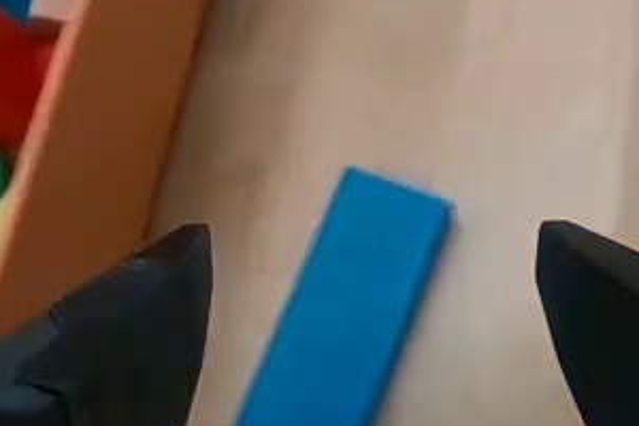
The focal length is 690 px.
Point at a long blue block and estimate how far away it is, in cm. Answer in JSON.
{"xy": [337, 341], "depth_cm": 16.5}
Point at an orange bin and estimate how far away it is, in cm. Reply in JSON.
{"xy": [113, 75], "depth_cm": 15.3}
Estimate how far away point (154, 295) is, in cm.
8.0
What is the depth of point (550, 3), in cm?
19.7
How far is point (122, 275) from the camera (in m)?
0.085
